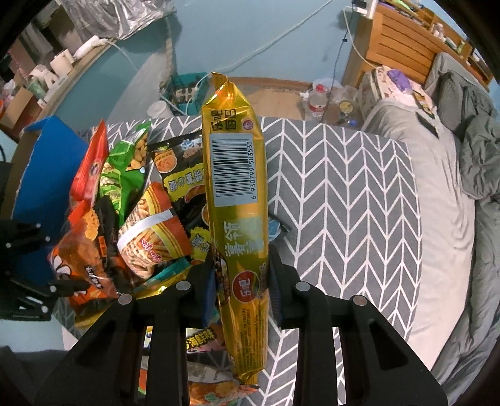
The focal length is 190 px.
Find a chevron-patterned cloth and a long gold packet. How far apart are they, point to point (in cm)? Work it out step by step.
Chevron-patterned cloth: pixel (342, 186), depth ≈ 20.2 cm
Long gold packet: pixel (235, 168), depth ≈ 8.4 cm
Difference in the image plane ≈ 12.1 cm
Depth difference = 20.2 − 8.4 = 11.8 cm
Straight-line distance = √(difference in the image plane² + depth difference²) = √(12.1² + 11.8²) = 16.9 cm
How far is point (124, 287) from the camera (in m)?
0.142
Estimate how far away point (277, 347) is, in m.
0.156
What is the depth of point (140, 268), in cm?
15.7
